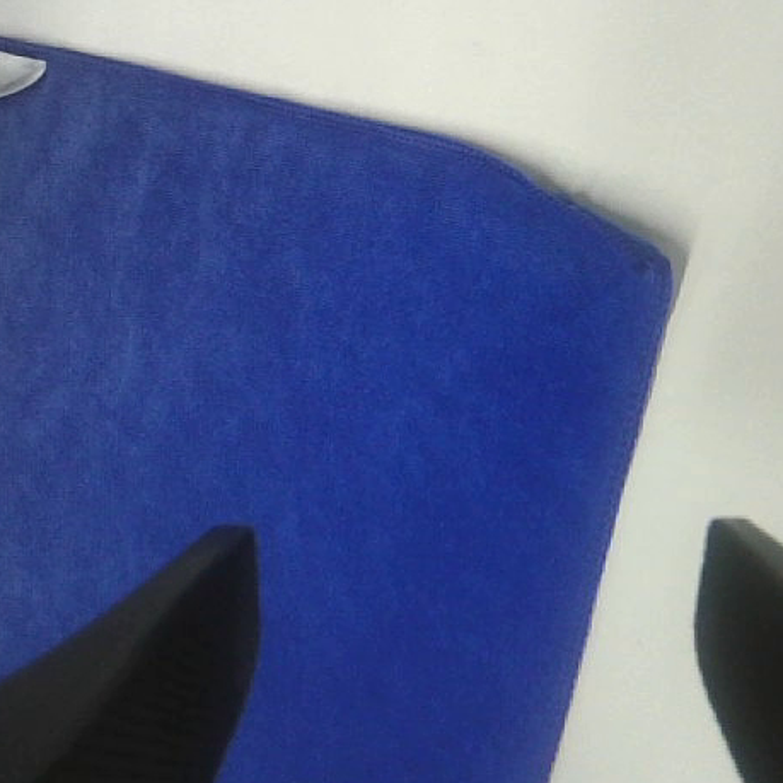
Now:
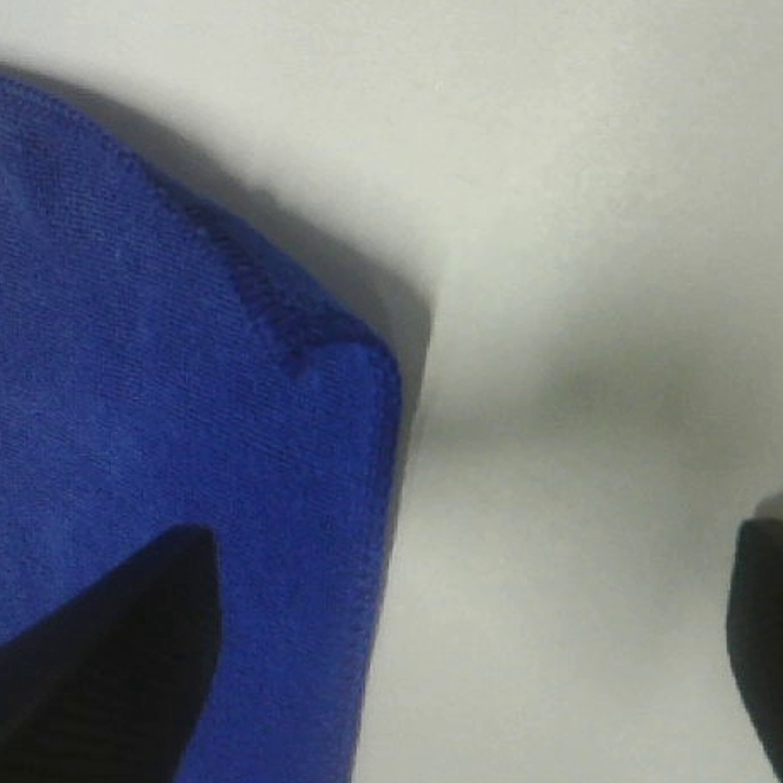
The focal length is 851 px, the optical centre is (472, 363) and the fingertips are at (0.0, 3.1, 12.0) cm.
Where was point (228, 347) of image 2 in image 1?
[549, 285]
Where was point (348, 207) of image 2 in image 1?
[641, 196]
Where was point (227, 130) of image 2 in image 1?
[563, 158]
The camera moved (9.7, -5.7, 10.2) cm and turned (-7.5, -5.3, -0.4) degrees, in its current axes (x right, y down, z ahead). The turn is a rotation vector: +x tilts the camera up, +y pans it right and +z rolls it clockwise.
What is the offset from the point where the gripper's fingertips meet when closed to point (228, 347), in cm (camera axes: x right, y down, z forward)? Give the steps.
Match in image 1: (549, 285)
Lens distortion: small
Corrected for the turn = (549, 285) rotated by (7.5, 5.3, 0.4) degrees = (633, 170)
Shift in x = 633 - 228 = 405 px
Pixels from centre = 633 - 472 = 161 px
Depth = (focal length · move right - pixels from centre · move ahead) / shift = (851 · 9.7 - 161 · 10.2) / 405 = (8254.7 - 1642.2) / 405 = 6612.5 / 405 = 16.3 cm
Right of the camera = (x - centre x) · depth / focal length = (228 - 472) · 16.3 / 851 = -4.7 cm
Down from the camera = (y - centre y) · depth / focal length = (347 - 363) · 16.3 / 851 = -0.3 cm
From the fingertips = (right, down, depth) - fingertips = (-4.7, -0.3, 16.3) - (0.0, 3.1, 12.0) = (-4.7, -3.4, 4.3) cm
If I closed now, would that point be between the fingertips? no
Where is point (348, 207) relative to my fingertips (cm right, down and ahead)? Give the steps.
Match in image 1: (641, 196)
Lens distortion: small
Corrected for the turn = (641, 196) rotated by (7.5, 5.3, 0.4) degrees = (734, 73)
Shift in x = 734 - 348 = 386 px
Pixels from centre = 734 - 472 = 262 px
Depth = (focal length · move right - pixels from centre · move ahead) / shift = (851 · 9.7 - 262 · 10.2) / 386 = (8254.7 - 2672.4) / 386 = 5582.3 / 386 = 14.5 cm
Right of the camera = (x - centre x) · depth / focal length = (348 - 472) · 14.5 / 851 = -2.1 cm
Down from the camera = (y - centre y) · depth / focal length = (207 - 363) · 14.5 / 851 = -2.7 cm
From the fingertips = (right, down, depth) - fingertips = (-2.1, -2.7, 14.5) - (0.0, 3.1, 12.0) = (-2.1, -5.8, 2.5) cm
If I closed now, would that point be between the fingertips? no
